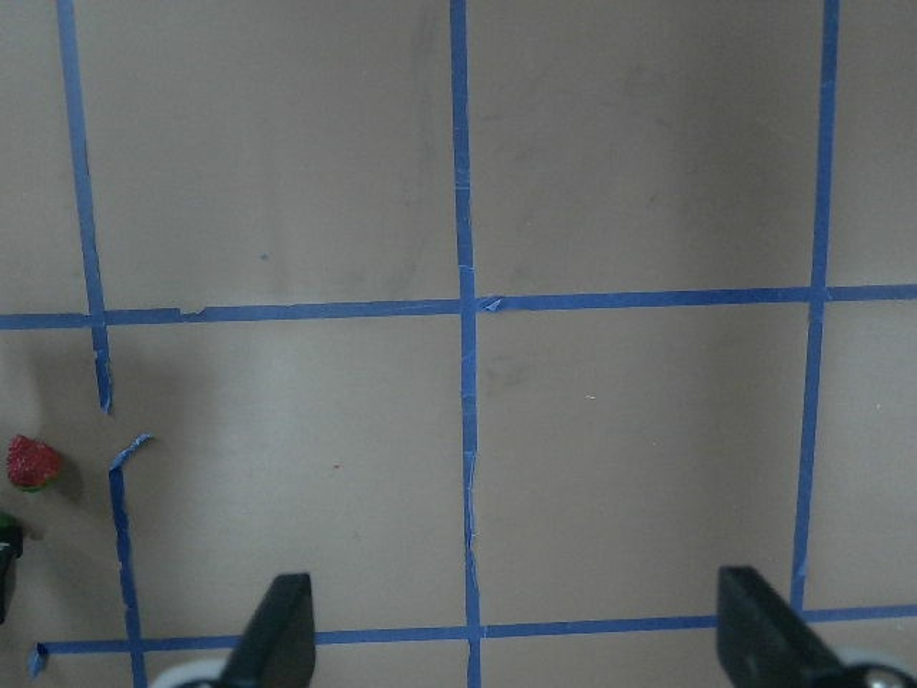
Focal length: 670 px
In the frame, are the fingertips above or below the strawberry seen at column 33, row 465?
Below.
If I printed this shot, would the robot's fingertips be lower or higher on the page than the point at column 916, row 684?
Higher.
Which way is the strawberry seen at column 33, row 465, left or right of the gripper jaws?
Left.
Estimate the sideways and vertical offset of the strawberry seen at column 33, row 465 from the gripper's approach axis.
0.287m to the left, 0.045m down.
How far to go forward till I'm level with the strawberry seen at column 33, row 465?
0.256m.
